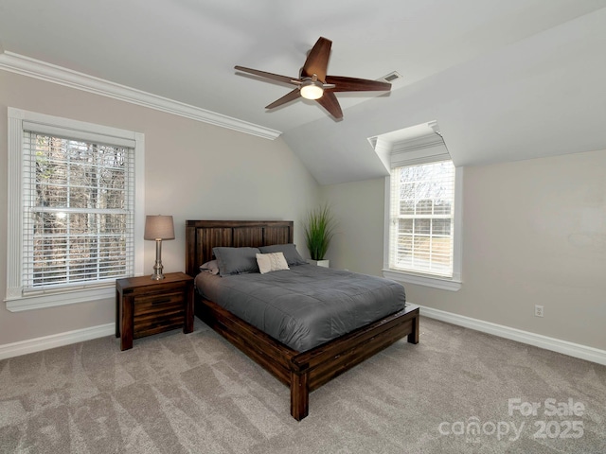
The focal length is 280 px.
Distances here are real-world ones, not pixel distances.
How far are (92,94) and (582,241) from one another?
17.8 feet

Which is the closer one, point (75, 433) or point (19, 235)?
point (75, 433)

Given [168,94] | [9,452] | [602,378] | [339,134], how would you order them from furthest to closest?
1. [339,134]
2. [168,94]
3. [602,378]
4. [9,452]

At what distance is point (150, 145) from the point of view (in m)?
3.46

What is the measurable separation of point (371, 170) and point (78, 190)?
3924mm

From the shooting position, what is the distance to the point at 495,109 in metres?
2.85

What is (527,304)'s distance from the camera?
3.13m

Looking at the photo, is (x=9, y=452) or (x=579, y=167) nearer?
(x=9, y=452)

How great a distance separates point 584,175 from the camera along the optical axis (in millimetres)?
2783

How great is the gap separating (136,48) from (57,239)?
210 cm

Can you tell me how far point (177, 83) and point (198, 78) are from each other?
1.01 ft

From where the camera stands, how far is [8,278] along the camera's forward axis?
2.65m

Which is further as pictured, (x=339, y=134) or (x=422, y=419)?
(x=339, y=134)

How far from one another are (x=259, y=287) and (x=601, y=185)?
3.49 meters

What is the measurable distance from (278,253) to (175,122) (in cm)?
223

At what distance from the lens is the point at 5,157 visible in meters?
2.63

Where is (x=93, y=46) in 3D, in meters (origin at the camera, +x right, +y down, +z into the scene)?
(-1.85, -1.59, 2.44)

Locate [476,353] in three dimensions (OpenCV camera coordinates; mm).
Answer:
(1781, 1296, 2836)

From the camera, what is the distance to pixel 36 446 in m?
1.62

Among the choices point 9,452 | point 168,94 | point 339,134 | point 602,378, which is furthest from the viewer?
point 339,134

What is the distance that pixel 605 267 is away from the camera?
2.68 m

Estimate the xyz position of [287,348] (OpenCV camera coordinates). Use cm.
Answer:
(-12, 92, 210)

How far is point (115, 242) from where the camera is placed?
10.8ft
